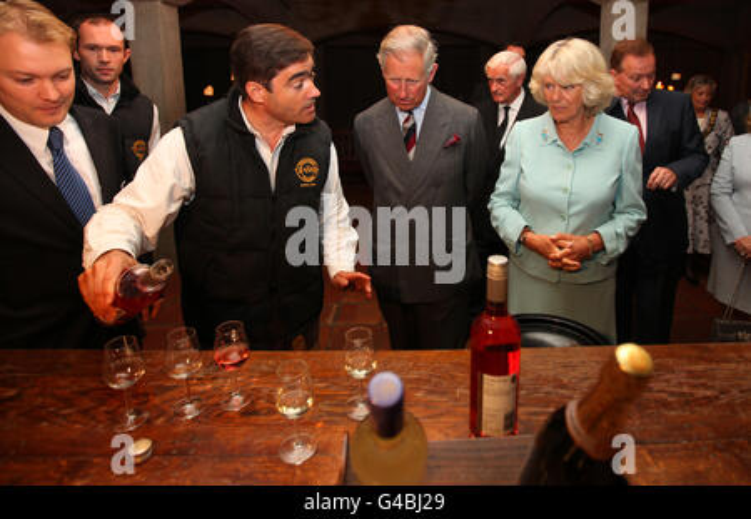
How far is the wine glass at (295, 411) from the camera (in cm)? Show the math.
Opposite edges: (291, 359), (298, 466)
Actual size ≈ 25.5 cm
Apparent size = sqrt((298 - 291)^2 + (466 - 359)^2) = 107 px
Focal length ≈ 520 px
Depth = focal length * actual size / apparent size = 520 * 25.5 / 107 = 123.9 cm
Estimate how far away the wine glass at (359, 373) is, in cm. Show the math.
Opposite edges: (359, 325), (359, 421)
Actual size ≈ 25.9 cm
Apparent size = 421 - 325 = 96 px
Depth = focal length * actual size / apparent size = 520 * 25.9 / 96 = 140.3 cm
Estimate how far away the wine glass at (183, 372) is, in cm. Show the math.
Opposite edges: (178, 326), (192, 419)
Actual size ≈ 25.1 cm
Apparent size = sqrt((192 - 178)^2 + (419 - 326)^2) = 94 px
Depth = focal length * actual size / apparent size = 520 * 25.1 / 94 = 138.9 cm
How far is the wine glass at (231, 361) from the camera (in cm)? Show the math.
Opposite edges: (231, 320), (231, 412)
Actual size ≈ 26.1 cm
Apparent size = 412 - 320 = 92 px
Depth = focal length * actual size / apparent size = 520 * 26.1 / 92 = 147.5 cm
